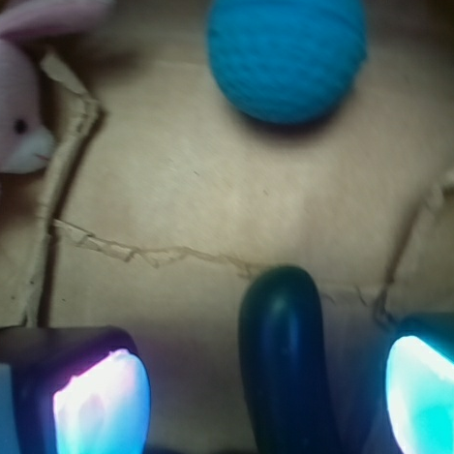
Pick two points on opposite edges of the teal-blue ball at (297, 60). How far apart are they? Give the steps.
Actual size ≈ 3.6 cm
Edge pixels: (209, 60), (363, 60)
Size in pixels = 363 − 209 = 154 px
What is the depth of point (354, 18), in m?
0.066
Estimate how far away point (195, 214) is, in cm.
9.9
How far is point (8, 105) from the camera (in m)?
0.076
